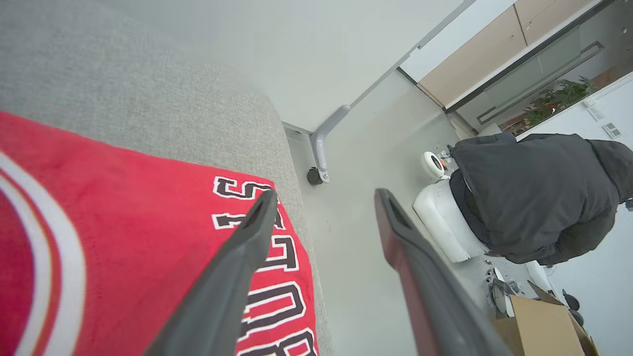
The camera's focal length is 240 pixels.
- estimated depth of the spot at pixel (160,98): 21.1 centimetres.
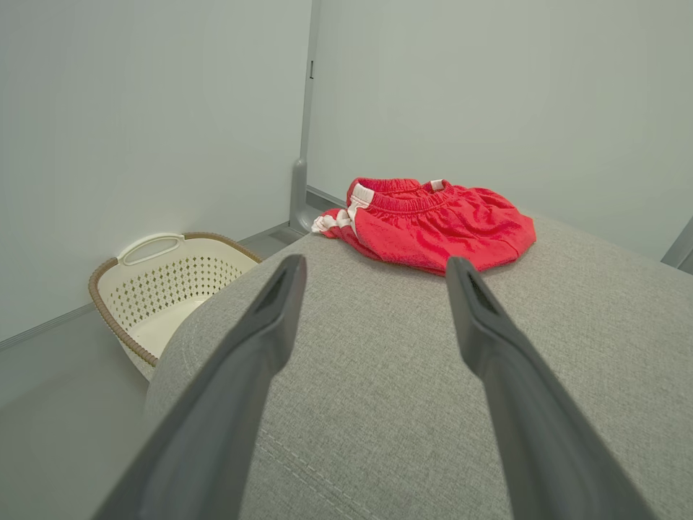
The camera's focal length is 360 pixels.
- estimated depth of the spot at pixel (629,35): 57.3 centimetres.
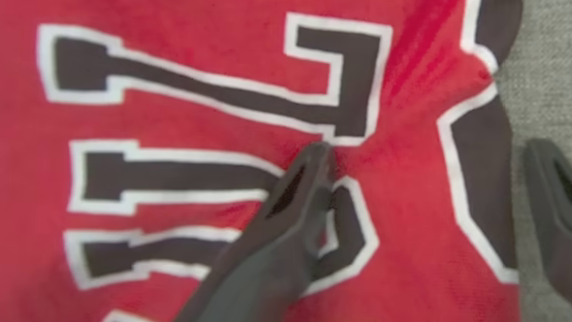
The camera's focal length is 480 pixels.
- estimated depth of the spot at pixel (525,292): 8.7 centimetres.
